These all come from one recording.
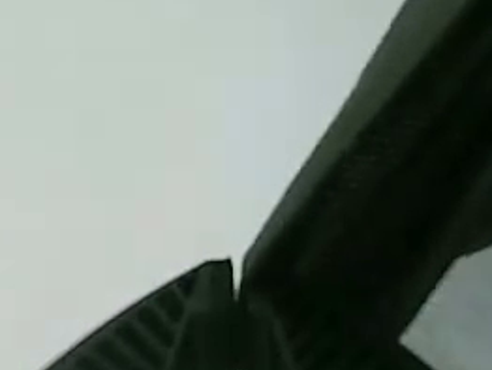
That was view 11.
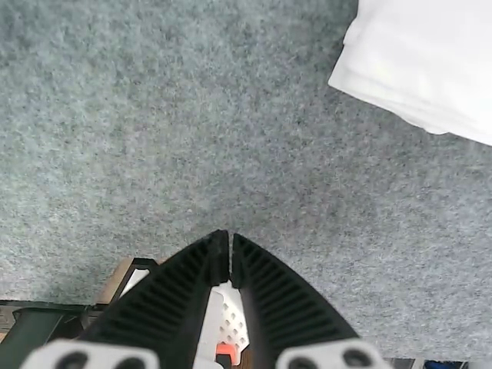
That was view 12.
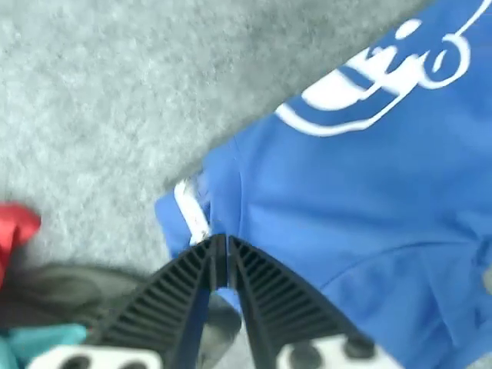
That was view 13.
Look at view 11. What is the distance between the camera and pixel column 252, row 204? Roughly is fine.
approx. 453 mm
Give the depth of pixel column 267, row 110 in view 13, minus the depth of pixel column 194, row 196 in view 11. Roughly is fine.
-220 mm
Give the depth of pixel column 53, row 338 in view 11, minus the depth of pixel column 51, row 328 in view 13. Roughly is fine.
226 mm
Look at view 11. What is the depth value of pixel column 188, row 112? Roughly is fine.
approx. 401 mm
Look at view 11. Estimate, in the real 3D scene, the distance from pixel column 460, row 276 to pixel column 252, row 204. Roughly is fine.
approx. 115 mm
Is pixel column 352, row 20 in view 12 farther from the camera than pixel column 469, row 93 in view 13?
no
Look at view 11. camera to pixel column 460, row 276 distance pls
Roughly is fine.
approx. 413 mm
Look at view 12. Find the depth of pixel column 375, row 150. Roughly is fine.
approx. 191 mm
